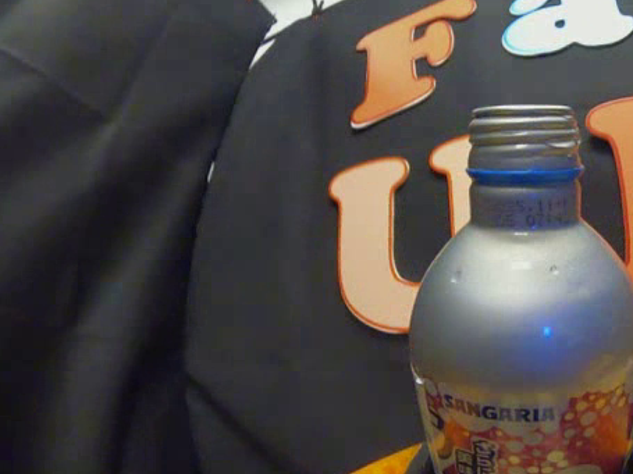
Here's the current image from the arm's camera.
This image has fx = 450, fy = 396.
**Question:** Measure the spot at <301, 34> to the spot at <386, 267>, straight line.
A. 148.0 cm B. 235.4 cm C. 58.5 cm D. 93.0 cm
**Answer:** D

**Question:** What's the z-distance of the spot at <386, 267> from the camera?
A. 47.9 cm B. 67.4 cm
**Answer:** B

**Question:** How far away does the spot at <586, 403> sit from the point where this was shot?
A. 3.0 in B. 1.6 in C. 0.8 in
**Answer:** A

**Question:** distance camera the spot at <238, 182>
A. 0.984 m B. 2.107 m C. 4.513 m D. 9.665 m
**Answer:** A

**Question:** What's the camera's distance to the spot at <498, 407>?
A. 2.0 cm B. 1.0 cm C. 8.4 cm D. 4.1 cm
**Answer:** C

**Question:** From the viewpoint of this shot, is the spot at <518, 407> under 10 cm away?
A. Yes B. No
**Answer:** A

